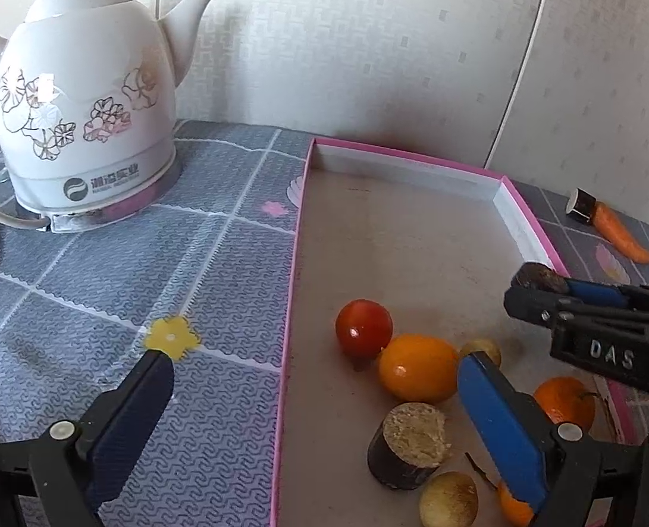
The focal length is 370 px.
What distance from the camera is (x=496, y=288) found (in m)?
0.24

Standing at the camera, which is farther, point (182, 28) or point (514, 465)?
point (182, 28)

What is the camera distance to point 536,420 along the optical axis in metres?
0.07

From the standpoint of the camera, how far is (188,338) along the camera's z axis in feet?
0.57

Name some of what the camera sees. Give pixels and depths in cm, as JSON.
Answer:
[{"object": "orange fruit", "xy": [417, 367], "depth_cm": 15.1}, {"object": "pink-rimmed tray", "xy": [520, 215], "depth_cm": 27.8}, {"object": "carrot", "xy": [615, 232], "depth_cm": 31.7}, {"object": "mandarin", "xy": [563, 402], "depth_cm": 13.9}, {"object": "red tomato", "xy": [364, 328], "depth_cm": 17.0}, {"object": "white flowered kettle", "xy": [80, 102], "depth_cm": 16.5}]

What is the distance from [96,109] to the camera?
0.570 ft

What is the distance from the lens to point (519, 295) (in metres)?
0.18

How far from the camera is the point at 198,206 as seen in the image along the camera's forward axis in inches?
9.87

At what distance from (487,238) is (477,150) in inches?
5.94

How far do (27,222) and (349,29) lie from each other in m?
0.32

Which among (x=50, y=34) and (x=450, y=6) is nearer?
(x=50, y=34)

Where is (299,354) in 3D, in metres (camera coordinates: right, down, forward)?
(-0.012, 0.045, 0.178)

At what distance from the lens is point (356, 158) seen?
0.30m

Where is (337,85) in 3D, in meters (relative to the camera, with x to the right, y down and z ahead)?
(0.014, -0.182, 0.343)

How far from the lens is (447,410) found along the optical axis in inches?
6.54

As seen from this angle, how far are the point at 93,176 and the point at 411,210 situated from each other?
0.789ft

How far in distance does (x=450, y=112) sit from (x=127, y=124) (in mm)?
314

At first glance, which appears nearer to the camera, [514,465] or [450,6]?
[514,465]
